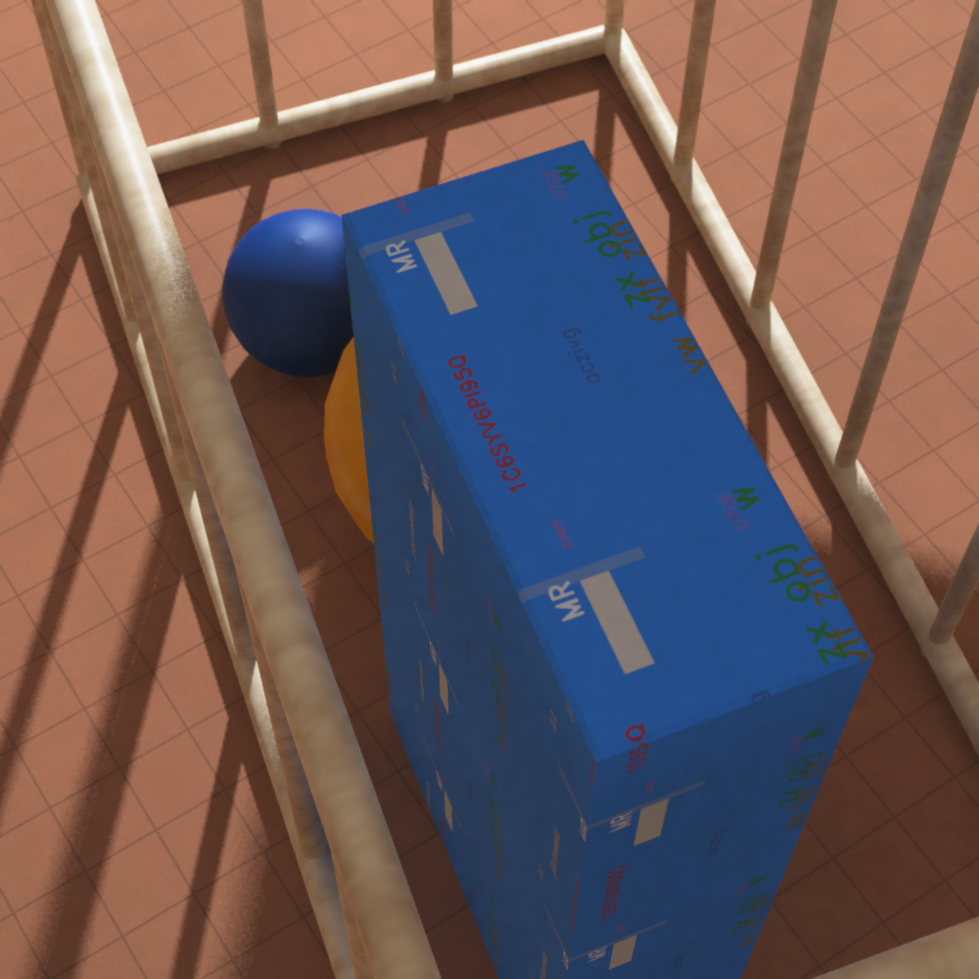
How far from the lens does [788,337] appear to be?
460mm

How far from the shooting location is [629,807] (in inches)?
9.60

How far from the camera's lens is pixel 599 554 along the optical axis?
239mm

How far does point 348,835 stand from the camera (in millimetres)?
229

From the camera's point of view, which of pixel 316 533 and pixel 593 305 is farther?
pixel 316 533

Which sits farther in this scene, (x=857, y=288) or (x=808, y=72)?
(x=857, y=288)

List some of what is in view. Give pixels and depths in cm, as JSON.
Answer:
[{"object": "ball", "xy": [291, 293], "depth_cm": 43.2}]

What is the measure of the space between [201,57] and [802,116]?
18.8 centimetres

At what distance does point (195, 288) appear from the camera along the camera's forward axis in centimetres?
27.3

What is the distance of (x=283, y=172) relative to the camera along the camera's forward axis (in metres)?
0.496

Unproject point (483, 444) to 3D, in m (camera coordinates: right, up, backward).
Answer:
(-0.001, 0.006, -0.247)

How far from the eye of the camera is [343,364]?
1.336ft

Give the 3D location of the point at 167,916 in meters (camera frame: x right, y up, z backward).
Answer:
(-0.067, -0.089, -0.394)

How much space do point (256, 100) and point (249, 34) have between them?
4.5 centimetres

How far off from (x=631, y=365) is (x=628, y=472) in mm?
17

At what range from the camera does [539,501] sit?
0.243m

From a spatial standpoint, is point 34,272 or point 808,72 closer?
point 808,72

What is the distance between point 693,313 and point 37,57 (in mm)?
194
